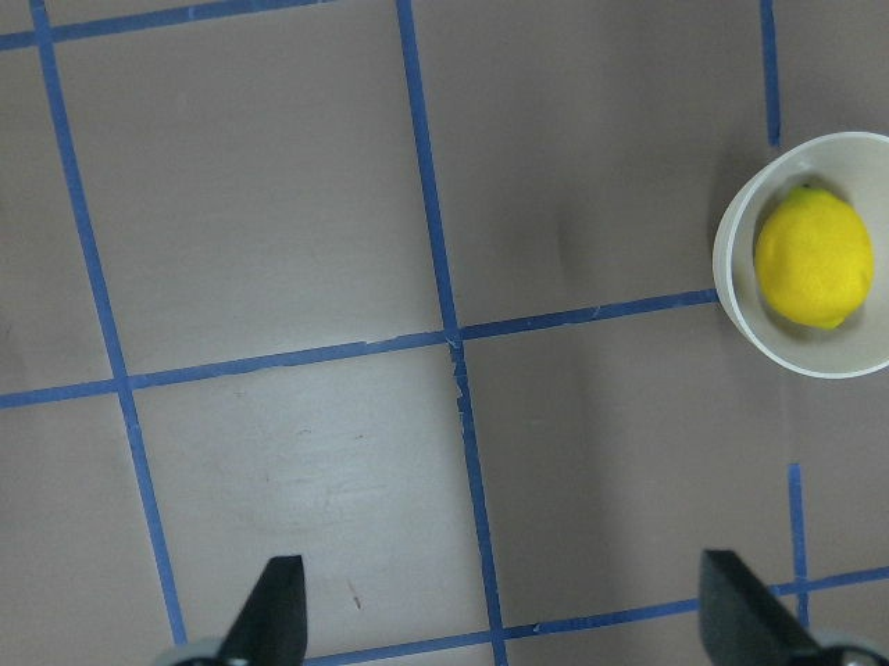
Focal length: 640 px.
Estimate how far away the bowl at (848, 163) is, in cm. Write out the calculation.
Real size ≈ 14.0 cm
Edge pixels: (800, 144), (800, 373)
Size in pixels = 373 - 144 = 229 px
Depth = focal length * real size / size in pixels = 640 * 14.0 / 229 = 39.1 cm
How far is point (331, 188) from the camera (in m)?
0.445
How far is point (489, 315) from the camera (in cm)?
46.2
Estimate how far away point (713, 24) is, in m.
0.436
